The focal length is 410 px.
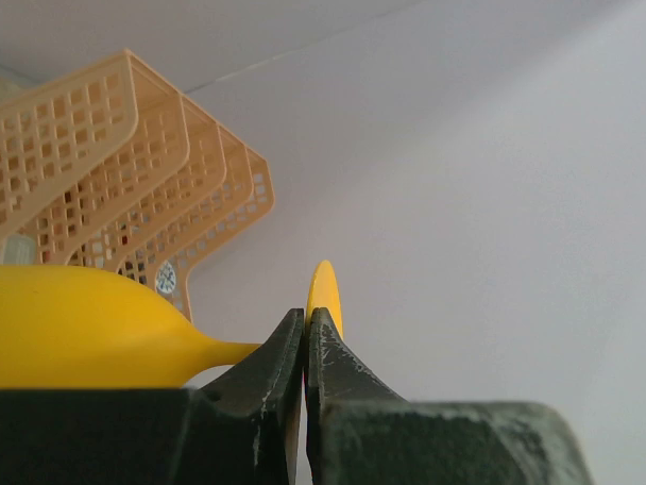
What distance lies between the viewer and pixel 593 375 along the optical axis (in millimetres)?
665

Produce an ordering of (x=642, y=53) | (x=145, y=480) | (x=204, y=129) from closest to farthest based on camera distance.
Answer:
(x=145, y=480) < (x=204, y=129) < (x=642, y=53)

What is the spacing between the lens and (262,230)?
778 mm

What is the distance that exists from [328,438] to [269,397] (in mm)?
43

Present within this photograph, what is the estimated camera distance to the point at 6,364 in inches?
5.80

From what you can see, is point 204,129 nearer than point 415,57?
Yes

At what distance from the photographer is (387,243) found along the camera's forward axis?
2.388 feet

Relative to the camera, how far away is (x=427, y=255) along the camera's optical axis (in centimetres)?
71.4

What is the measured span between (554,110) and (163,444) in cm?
77.4

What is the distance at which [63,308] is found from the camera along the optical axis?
0.161m

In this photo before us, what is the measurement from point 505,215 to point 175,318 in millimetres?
631

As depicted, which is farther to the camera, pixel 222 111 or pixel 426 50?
pixel 222 111

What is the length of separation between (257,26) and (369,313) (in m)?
0.513

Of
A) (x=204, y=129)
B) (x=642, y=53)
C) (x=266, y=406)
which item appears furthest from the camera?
(x=642, y=53)

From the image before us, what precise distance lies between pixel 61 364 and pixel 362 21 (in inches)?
28.76

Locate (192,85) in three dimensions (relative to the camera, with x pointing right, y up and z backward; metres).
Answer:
(-0.247, 0.298, -0.788)

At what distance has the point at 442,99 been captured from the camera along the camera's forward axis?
699 millimetres

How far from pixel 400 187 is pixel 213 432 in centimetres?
70.5

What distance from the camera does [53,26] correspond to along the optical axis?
0.548 meters

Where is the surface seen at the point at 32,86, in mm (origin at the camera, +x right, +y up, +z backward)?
(-429, 230, -613)

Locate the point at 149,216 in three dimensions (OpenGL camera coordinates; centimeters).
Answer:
(-22.8, 3.4, -54.6)

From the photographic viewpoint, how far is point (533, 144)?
670 millimetres

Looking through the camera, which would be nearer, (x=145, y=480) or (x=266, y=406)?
(x=145, y=480)
